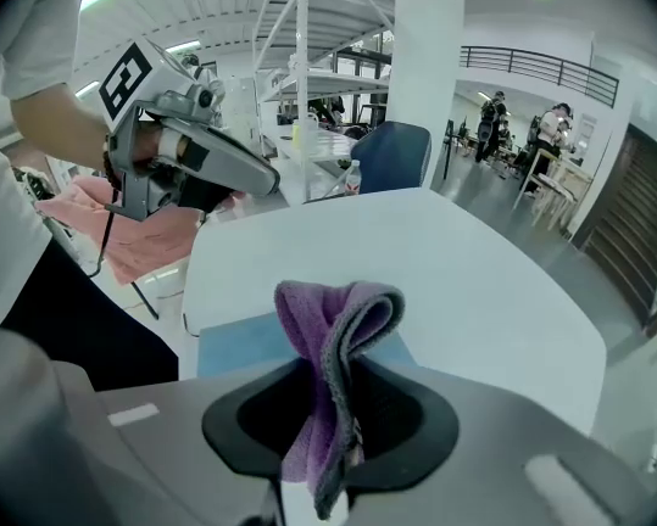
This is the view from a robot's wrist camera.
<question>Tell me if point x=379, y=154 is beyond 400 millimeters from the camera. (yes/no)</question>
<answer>Yes</answer>
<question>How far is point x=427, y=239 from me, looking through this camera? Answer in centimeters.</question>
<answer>Around 31.4 centimeters</answer>
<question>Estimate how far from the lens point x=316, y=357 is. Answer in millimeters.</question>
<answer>Around 90 millimeters</answer>
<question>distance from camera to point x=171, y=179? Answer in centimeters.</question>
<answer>Around 15.3 centimeters</answer>
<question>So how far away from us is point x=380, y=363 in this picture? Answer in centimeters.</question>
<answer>Around 8.5 centimeters</answer>
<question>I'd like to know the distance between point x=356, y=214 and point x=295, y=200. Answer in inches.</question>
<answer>Around 52.6 inches</answer>
